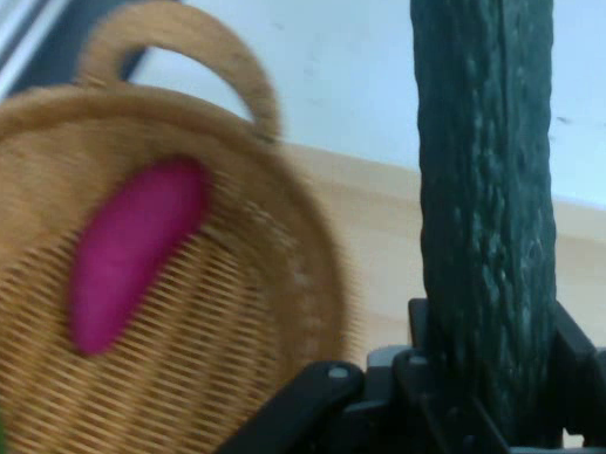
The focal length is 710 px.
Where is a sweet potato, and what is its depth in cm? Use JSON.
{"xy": [133, 246], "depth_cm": 36.0}
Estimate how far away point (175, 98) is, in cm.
36.4
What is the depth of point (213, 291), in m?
0.386
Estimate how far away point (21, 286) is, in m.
0.381
